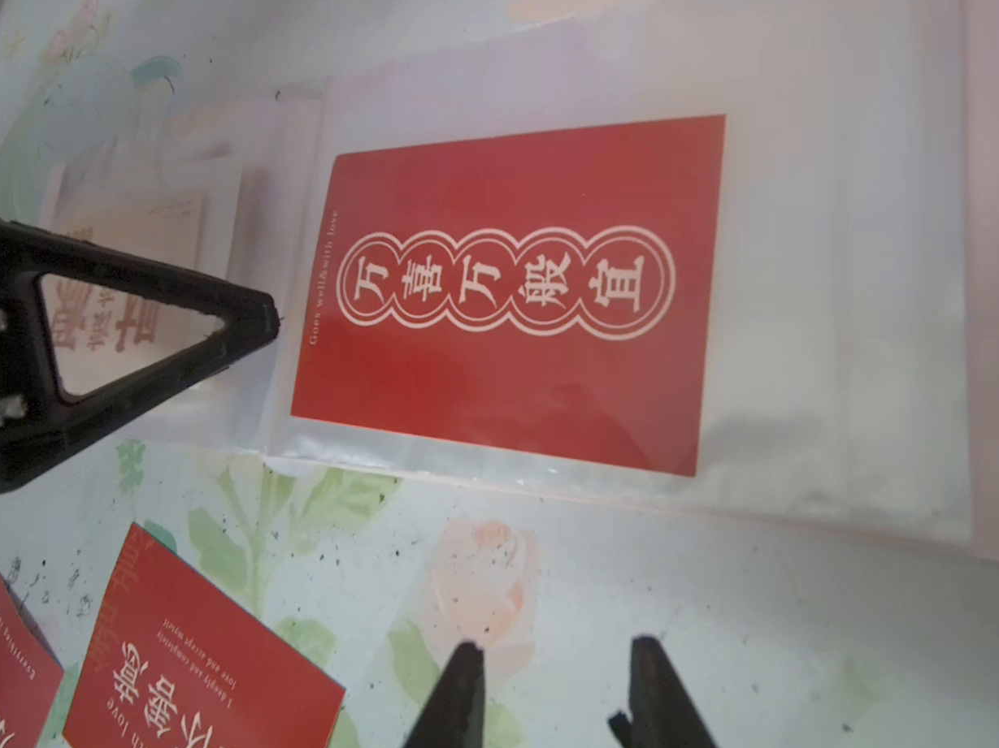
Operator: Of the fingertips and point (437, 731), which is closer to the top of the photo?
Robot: The fingertips are closer to the top edge than point (437, 731).
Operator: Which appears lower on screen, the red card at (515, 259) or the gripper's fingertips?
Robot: The gripper's fingertips are lower in the shot.
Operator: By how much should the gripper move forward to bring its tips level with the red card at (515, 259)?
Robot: Around 11 cm to go.
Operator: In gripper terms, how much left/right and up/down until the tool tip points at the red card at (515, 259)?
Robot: Correction is 1 cm left and 3 cm up.
